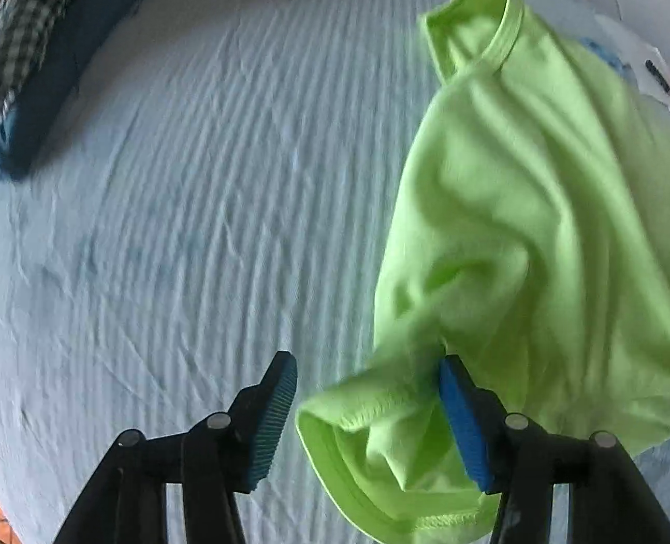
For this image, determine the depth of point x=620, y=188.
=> 117 mm
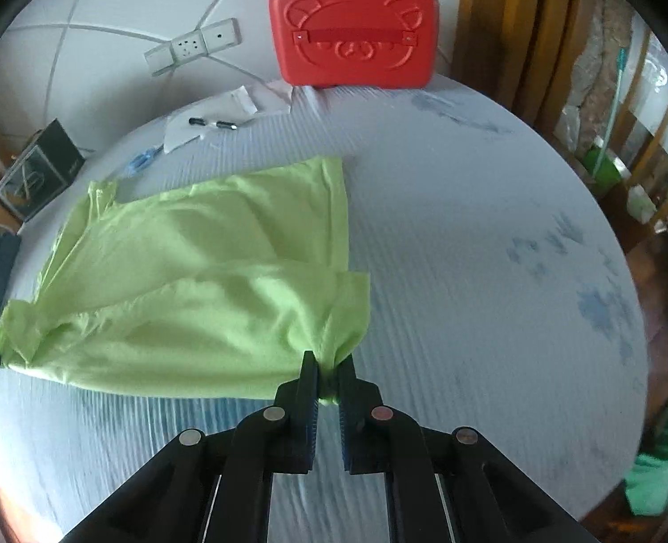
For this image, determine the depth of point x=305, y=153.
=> 351 mm
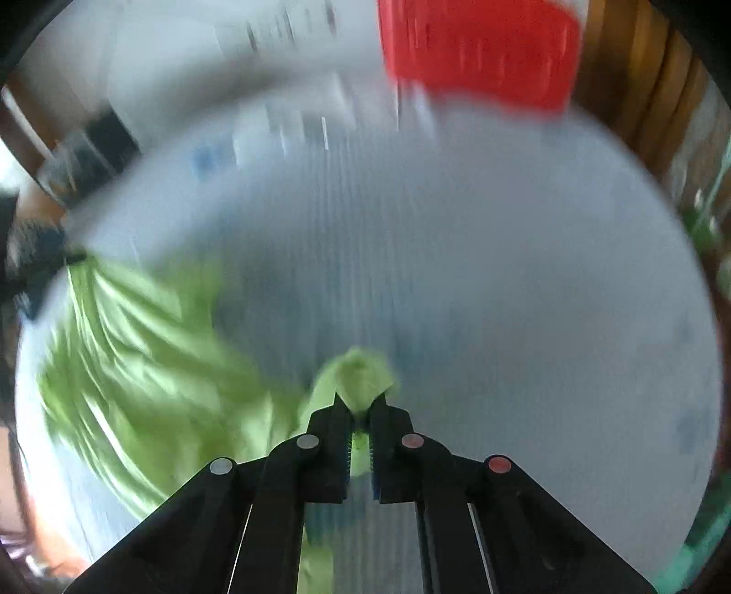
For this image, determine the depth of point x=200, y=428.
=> 179 mm
